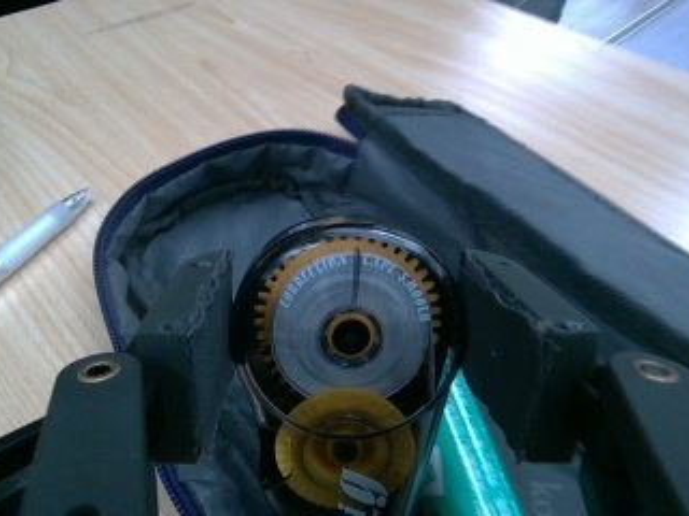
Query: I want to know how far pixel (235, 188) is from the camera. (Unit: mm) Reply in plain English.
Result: From the viewpoint of this photo, pixel (235, 188) is 201 mm away.
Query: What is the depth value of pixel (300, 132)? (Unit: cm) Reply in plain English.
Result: Pixel (300, 132) appears at a camera distance of 19.9 cm.
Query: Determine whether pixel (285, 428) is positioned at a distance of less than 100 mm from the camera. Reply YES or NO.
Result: YES.
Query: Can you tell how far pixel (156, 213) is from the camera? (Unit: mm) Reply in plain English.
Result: The estimated depth of pixel (156, 213) from the camera is 175 mm.
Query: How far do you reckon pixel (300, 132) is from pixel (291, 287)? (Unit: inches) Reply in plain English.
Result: In the real scene, pixel (300, 132) and pixel (291, 287) are separated by 5.0 in, point to point.
